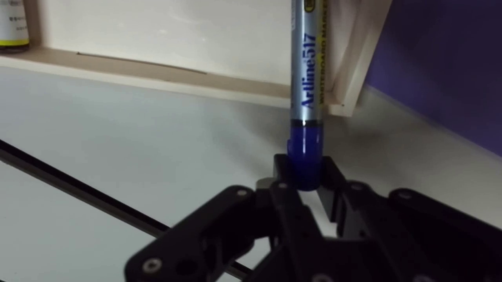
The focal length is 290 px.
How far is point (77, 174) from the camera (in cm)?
22.6
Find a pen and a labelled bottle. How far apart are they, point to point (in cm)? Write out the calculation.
Pen: at (304, 122), depth ≈ 14.8 cm
Labelled bottle: at (14, 38), depth ≈ 15.4 cm
Offset across the image ≈ 16.0 cm
Depth offset = 15.4 - 14.8 = 0.6 cm
Distance = √(offset across the image² + depth offset²) = √(16.0² + 0.6²) = 16.0 cm
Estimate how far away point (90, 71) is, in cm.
15.8
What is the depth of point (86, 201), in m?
0.24
